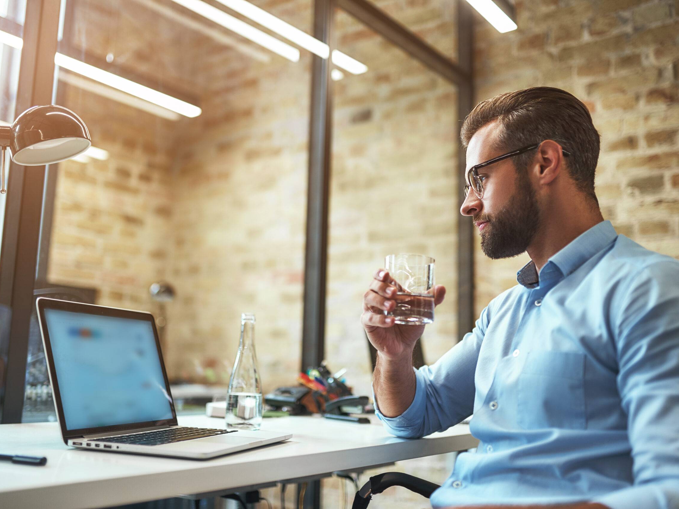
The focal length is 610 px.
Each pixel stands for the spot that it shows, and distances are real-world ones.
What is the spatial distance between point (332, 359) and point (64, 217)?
8.34 feet

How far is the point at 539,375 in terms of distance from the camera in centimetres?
106

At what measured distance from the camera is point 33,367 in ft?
5.23

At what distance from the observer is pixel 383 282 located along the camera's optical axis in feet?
4.05

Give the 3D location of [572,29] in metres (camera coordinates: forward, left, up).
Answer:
(3.20, -1.22, 1.18)

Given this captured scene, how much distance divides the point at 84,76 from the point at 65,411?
76.5 inches

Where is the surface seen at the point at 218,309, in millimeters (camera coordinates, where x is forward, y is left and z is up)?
(4335, 871, -391)

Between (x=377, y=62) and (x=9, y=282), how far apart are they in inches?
96.3

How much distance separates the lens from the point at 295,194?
12.7 feet

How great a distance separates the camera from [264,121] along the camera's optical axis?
13.2ft

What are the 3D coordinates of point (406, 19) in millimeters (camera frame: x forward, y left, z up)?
(3593, -396, 1390)

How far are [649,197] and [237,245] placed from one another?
103 inches

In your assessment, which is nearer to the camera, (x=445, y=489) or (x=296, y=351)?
(x=445, y=489)

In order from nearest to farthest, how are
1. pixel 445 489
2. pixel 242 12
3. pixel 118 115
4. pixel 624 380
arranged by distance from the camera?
pixel 624 380 → pixel 445 489 → pixel 242 12 → pixel 118 115

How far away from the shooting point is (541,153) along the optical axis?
1.26 metres

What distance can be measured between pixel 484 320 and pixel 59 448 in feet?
3.02

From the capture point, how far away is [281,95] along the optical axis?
3.88 metres

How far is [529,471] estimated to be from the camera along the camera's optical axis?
3.39 ft

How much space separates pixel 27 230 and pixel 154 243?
11.5ft

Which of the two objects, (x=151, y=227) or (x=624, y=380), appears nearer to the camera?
(x=624, y=380)

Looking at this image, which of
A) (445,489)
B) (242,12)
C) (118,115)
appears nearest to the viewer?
(445,489)

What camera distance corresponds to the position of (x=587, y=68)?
312cm

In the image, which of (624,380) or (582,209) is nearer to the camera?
(624,380)
